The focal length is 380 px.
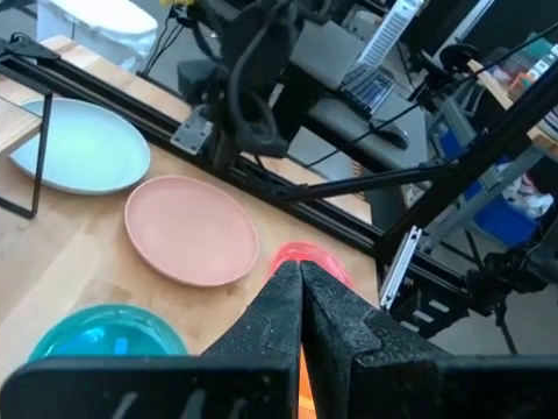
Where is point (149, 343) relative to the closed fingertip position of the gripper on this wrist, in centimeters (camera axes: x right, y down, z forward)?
(-14.8, 12.7, 29.4)

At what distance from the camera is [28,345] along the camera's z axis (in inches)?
13.63

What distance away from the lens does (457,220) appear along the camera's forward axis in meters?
2.33

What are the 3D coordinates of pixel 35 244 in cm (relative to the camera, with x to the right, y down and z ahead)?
(-27.8, 4.0, 41.6)

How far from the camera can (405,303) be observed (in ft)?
2.61

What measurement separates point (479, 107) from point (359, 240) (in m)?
2.60

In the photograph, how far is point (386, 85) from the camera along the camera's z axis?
1.31 m

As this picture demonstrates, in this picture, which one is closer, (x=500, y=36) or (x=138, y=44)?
(x=138, y=44)

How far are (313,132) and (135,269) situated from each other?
0.63 m

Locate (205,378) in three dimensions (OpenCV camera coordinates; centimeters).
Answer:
(-0.7, 1.6, 3.4)

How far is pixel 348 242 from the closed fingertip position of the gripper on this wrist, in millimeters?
628

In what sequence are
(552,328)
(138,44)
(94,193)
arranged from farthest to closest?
1. (552,328)
2. (138,44)
3. (94,193)

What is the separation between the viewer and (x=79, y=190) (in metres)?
0.47

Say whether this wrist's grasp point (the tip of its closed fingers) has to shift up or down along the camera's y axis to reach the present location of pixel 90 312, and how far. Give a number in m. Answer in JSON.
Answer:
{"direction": "down", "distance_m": 0.088}

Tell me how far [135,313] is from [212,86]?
0.868 ft

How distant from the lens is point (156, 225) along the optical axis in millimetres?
523

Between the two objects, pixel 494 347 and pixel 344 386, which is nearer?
pixel 344 386

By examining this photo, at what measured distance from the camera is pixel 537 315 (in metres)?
2.80

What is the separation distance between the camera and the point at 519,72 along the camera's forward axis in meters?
2.46

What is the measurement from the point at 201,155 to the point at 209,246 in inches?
7.34

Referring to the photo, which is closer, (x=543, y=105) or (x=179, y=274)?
(x=179, y=274)

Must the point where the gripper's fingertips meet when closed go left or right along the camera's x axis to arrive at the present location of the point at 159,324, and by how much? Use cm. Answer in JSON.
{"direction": "left", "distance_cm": 14.0}

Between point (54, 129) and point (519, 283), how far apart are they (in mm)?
854

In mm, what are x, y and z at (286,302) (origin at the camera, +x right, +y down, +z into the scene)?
(1, 19, 76)

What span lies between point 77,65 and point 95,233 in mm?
372

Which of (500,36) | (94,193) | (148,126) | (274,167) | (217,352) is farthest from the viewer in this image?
(500,36)

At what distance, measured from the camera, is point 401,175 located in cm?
63.0
